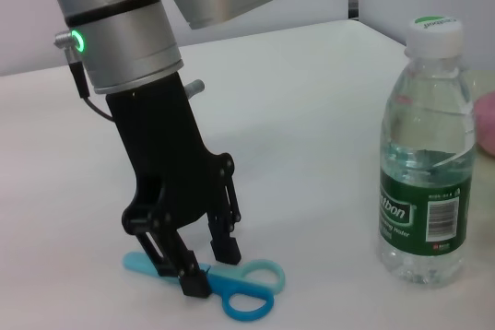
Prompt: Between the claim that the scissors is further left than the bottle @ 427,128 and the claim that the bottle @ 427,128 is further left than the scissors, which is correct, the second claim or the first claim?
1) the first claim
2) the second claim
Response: 1)

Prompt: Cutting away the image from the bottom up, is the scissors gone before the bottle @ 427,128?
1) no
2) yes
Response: 2)

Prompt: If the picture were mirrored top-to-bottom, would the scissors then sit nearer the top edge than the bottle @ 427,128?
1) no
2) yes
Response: 2)

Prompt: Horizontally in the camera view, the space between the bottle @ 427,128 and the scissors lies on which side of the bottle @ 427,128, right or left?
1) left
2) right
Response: 1)

